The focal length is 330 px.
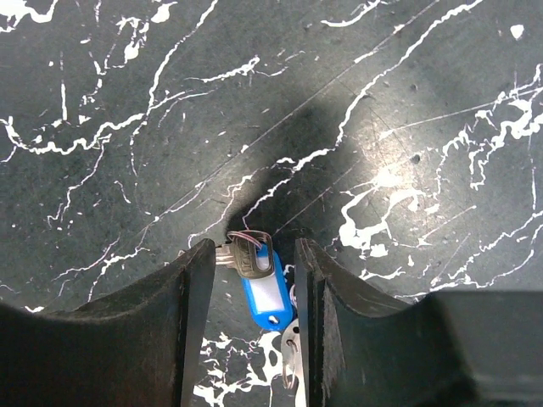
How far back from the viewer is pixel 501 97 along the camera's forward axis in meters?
0.135

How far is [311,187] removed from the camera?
155mm

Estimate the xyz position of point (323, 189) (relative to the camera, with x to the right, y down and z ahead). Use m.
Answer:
(0.024, -0.008, 0.155)

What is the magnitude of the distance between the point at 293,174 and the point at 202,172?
4.4 centimetres

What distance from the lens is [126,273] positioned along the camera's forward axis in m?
0.183

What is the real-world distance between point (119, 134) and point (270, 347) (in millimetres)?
135

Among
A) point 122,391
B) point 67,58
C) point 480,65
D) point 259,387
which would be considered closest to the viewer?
point 122,391

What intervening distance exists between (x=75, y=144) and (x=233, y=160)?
0.084 meters

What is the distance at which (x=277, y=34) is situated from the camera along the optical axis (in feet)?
0.467

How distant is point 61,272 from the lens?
0.622ft

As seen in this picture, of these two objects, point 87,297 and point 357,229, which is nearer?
point 357,229

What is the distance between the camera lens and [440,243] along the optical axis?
15.2cm

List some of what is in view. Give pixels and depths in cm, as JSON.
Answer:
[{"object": "key", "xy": [262, 287], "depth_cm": 16.9}]

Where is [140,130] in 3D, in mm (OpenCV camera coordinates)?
(-64, -37, 162)

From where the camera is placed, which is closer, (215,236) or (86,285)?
(215,236)

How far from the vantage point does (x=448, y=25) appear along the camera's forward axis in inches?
5.18

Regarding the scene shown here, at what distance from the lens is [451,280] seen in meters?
0.155

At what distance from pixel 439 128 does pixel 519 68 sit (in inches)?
1.43
